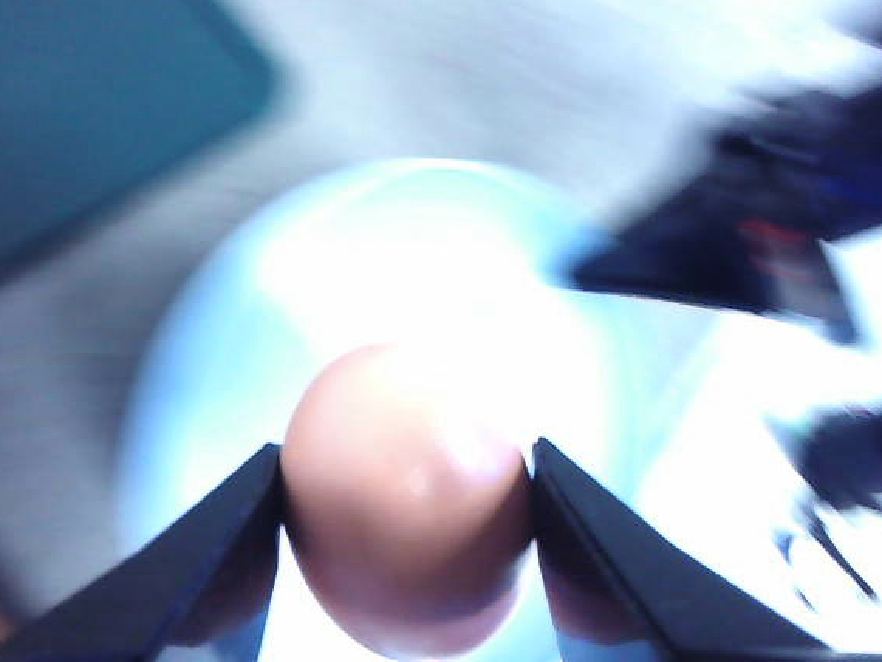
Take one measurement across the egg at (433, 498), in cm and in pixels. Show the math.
Physical size ≈ 3.8 cm
Edge pixels: (287, 509), (528, 492)
Apparent size = sqrt((528 - 287)^2 + (509 - 492)^2) = 242 px
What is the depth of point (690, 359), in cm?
42.7
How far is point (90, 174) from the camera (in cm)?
34.4
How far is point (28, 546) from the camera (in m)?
0.283
